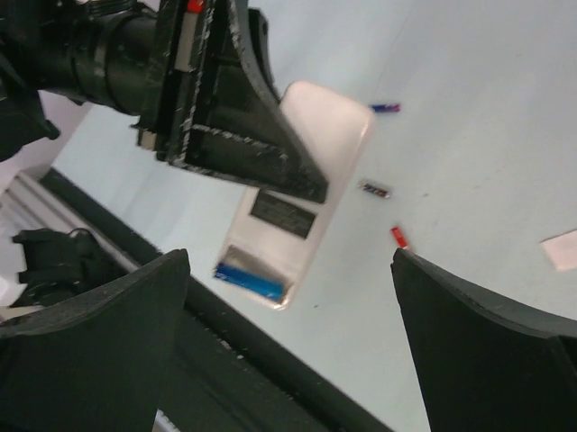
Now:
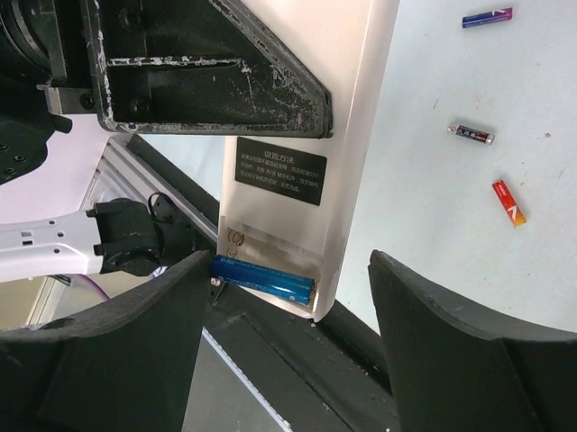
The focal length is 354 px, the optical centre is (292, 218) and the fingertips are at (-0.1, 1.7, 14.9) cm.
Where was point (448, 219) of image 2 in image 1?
[359, 256]
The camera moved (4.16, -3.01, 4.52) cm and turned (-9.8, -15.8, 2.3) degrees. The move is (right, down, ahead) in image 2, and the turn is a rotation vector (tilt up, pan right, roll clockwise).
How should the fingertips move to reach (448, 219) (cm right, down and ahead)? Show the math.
In image 1: (359, 256)
Lens distortion: small
Corrected for the turn = (359, 256) rotated by (9.8, 15.8, -2.3) degrees = (469, 191)
Disparity in y = 191 - 219 = -28 px
Pixels from centre = 191 - 218 = -27 px
Depth = (focal length * move down - pixels from centre * move ahead) / disparity = (354 * (-3.01) - (-27) * 4.52) / (-28) = (-1065.54 - (-122.04)) / (-28) = -943.5 / (-28) = 33.7 cm
Right of the camera ≈ 15.0 cm
Down from the camera ≈ 0.1 cm
From the fingertips = (right, down, depth) - fingertips = (15.0, 0.1, 33.7) - (-0.1, 1.7, 14.9) = (15.1, -1.6, 18.8) cm
Between the fingers? no
